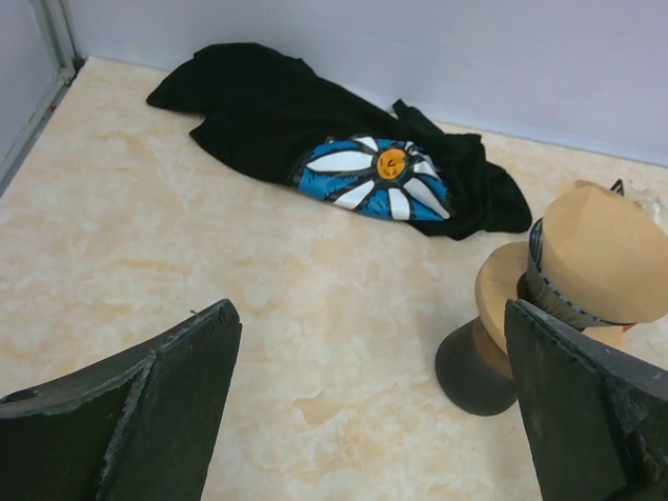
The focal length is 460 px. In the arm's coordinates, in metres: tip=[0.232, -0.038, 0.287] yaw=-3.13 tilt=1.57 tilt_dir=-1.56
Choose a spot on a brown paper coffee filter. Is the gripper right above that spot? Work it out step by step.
Brown paper coffee filter: pixel (610, 258)
Where the gripper would land: (289, 497)
Error right in the image ≈ 0.172 m
Error up in the image ≈ 0.102 m
Image right, in the arm's axes = (cos(yaw), sin(yaw)) = (cos(-3.13), sin(-3.13)) = (-1.000, -0.012)
Image up, in the arm's axes = (-sin(yaw), cos(yaw)) = (0.012, -1.000)
Move = error right × image right + error up × image up = 0.172 × (-1.000, -0.012) + 0.102 × (0.012, -1.000) = (-0.171, -0.104) m
New position = tip + move = (0.232, -0.038) + (-0.171, -0.104) = (0.061, -0.142) m
Distance to move = √((-0.171)² + (-0.104)²) = 0.200 m
Lined up (within 0.02 m)? 0.200 ≥ 0.02, so no
